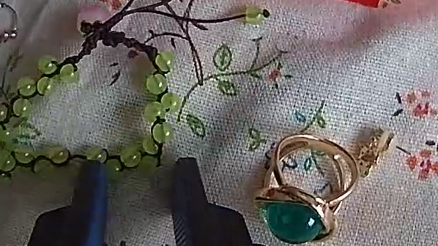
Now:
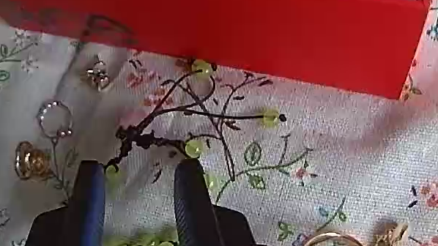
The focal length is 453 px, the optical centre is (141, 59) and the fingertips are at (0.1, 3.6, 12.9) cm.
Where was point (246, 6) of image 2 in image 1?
out of view
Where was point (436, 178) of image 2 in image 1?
[421, 86]
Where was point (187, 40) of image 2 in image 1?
out of view
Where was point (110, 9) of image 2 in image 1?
out of view
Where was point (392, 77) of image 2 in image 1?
out of view
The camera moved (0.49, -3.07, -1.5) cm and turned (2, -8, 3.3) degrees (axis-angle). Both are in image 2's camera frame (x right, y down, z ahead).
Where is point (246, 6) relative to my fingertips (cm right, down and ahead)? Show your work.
Same point in image 1: out of view, so can't triangulate
Depth: about 12.0 cm
Right of the camera: about 2.9 cm
Down from the camera: about -1.5 cm
Offset = (right, down, depth) - fingertips = (2.9, -1.5, 12.0) - (0.1, 3.6, 12.9) = (2.8, -5.1, -0.9) cm
If I closed now, would that point be between the fingertips? no
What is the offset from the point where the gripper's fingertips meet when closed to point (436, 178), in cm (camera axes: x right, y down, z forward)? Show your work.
Same point in image 1: (421, 86)
Lens distortion: too large to triangulate
Depth: about 11.7 cm
Right of the camera: about 9.3 cm
Down from the camera: about 3.7 cm
Offset = (right, down, depth) - fingertips = (9.3, 3.7, 11.7) - (0.1, 3.6, 12.9) = (9.2, 0.1, -1.2) cm
If I closed now, would that point be between the fingertips? no
